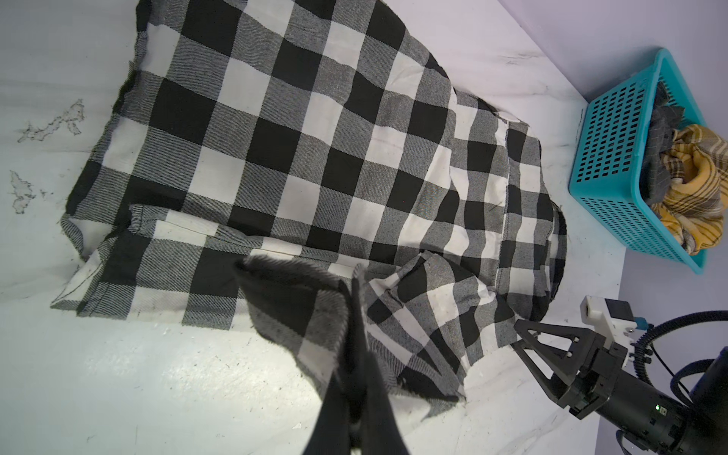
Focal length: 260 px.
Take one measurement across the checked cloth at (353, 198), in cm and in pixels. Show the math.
True size ~ 60.8 cm
Opposite edges: (110, 119), (563, 266)
Size in the image = sqrt((563 - 110)**2 + (266 - 119)**2) = 476 px
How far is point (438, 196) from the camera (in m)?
0.307
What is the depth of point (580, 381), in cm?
29.3
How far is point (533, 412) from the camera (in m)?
0.443
